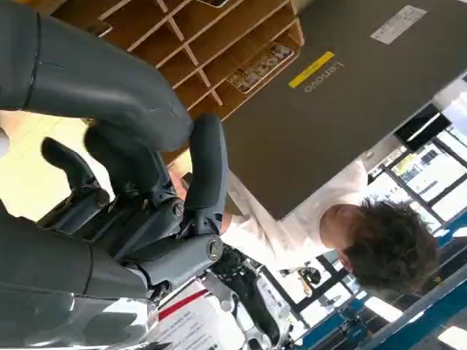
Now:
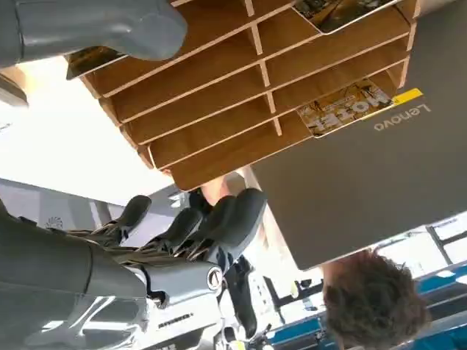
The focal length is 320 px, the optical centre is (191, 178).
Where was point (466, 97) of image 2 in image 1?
[368, 47]
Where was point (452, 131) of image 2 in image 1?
[364, 76]
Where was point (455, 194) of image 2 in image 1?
[380, 121]
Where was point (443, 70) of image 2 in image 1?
[344, 32]
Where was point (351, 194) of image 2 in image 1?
[301, 147]
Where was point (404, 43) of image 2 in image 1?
[290, 8]
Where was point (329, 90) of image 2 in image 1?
[246, 57]
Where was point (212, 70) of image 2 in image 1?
[150, 61]
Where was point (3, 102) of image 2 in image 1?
out of view
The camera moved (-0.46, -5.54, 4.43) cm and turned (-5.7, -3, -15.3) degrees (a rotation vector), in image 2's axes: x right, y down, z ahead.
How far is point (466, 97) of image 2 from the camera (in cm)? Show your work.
In image 1: (368, 47)
Lens distortion: small
With the camera's turn undone = (368, 47) rotated by (5.7, 3, 15.3) degrees = (433, 62)
Shift in y = 62 - 97 = -35 px
Pixels from centre = 62 - 178 = -116 px
Depth = (focal length * move down - pixels from centre * move ahead) / shift = (320 * (-5.54) - (-116) * 4.43) / (-35) = (-1772.8 - (-513.88)) / (-35) = -1258.92 / (-35) = 36.0 cm
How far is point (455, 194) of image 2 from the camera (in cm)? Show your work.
In image 1: (380, 121)
Lens distortion: small
With the camera's turn undone = (380, 121) rotated by (5.7, 3, 15.3) degrees = (420, 143)
Shift in y = 143 - 194 = -51 px
Pixels from centre = 143 - 178 = -35 px
Depth = (focal length * move down - pixels from centre * move ahead) / shift = (320 * (-5.54) - (-35) * 4.43) / (-51) = (-1772.8 - (-155.05)) / (-51) = -1617.75 / (-51) = 31.7 cm
